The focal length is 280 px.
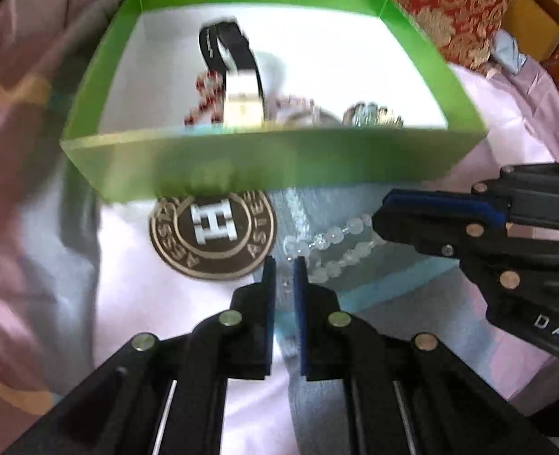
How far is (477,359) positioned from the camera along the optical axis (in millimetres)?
162

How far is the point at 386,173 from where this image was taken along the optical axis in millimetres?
198

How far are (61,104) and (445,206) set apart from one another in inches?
9.43

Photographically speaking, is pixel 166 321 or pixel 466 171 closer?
pixel 166 321

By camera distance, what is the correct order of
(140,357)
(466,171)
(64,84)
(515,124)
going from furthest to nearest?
(515,124) → (466,171) → (64,84) → (140,357)

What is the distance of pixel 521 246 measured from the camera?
2.51 inches

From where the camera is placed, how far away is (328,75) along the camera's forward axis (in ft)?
0.817

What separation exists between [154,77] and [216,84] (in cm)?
6.8

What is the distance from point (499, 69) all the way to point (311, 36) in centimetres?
36.4

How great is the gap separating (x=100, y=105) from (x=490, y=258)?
22.5 cm

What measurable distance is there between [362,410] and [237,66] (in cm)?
21.1

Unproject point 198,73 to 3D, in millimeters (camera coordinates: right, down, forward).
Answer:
(-77, -142, 228)

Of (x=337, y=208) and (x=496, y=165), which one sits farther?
(x=496, y=165)

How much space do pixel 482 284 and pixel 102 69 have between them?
239mm

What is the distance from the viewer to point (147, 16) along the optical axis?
0.206 m

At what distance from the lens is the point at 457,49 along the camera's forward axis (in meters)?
0.268

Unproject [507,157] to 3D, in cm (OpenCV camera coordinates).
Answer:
(26.9, -7.3, 24.2)

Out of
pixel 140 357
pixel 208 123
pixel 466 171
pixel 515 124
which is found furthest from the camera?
pixel 515 124

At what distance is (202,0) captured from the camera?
8.17 inches

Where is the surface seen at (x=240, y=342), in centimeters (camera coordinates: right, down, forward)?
(-1.2, 3.5, 7.9)

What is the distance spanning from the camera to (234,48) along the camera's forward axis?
174 millimetres

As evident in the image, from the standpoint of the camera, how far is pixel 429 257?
0.638ft

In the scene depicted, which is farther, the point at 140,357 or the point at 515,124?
the point at 515,124
